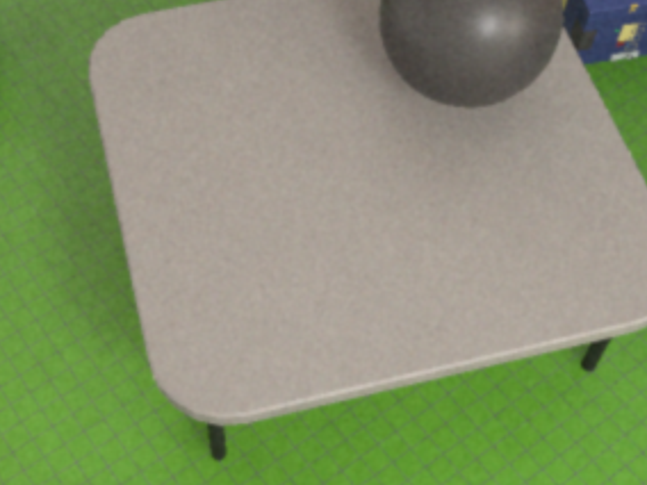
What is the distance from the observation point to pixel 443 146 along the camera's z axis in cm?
42.6

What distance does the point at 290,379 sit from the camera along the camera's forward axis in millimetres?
373

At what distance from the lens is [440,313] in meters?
0.39

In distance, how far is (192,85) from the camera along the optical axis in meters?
0.44

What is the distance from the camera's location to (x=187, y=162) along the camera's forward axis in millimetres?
417
